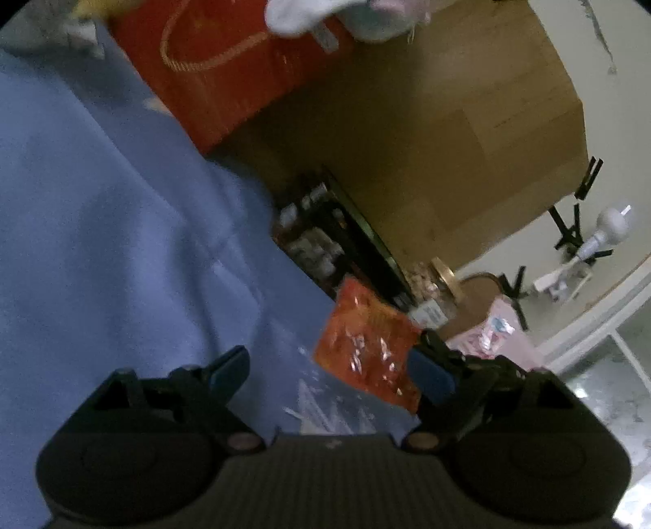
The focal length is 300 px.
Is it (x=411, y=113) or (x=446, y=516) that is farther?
(x=411, y=113)

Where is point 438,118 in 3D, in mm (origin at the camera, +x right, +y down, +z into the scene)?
(150, -229, 368)

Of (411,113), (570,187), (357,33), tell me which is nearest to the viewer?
(357,33)

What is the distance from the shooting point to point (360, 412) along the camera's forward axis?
0.256 metres

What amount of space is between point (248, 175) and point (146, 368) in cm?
28.4

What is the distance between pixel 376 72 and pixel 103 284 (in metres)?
0.392

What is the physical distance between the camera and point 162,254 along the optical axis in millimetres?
154

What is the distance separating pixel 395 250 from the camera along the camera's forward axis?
49.4 cm

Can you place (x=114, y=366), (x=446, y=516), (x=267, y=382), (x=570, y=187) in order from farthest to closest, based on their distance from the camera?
(x=570, y=187)
(x=267, y=382)
(x=114, y=366)
(x=446, y=516)

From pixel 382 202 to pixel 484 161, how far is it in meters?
0.179

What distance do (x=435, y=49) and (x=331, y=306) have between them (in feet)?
1.240

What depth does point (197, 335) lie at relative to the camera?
15.0 centimetres

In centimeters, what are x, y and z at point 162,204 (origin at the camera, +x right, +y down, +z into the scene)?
(-11.3, -5.0, 17.2)

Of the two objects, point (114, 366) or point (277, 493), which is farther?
point (114, 366)

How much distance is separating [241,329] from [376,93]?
0.347 meters

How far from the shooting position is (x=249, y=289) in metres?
0.214

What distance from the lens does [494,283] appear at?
537mm

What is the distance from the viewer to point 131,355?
109mm

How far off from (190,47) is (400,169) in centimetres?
32.4

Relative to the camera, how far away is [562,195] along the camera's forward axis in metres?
0.437

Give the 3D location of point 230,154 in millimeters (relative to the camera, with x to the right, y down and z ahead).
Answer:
(-125, -153, 333)

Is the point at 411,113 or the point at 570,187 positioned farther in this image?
the point at 570,187

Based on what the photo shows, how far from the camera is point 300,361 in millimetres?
225
